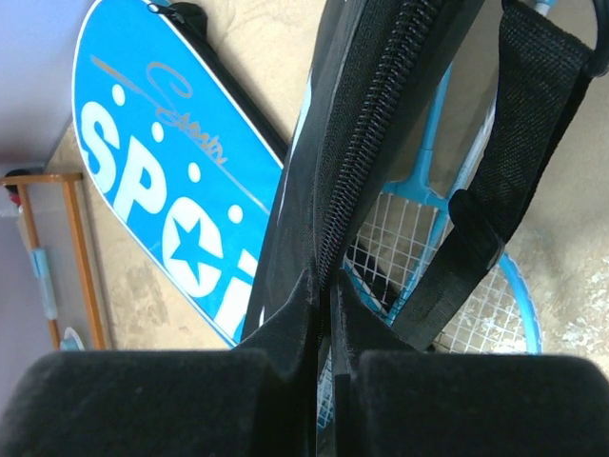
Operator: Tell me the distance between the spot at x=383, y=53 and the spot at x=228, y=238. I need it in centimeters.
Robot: 30.3 cm
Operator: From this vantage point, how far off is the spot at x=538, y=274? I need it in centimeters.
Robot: 22.8 cm
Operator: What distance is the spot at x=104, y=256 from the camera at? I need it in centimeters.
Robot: 58.0 cm
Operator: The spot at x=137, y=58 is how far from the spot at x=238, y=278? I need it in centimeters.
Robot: 23.0 cm
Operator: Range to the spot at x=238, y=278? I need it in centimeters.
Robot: 38.6 cm
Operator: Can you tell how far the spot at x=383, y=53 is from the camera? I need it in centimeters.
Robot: 9.4 cm
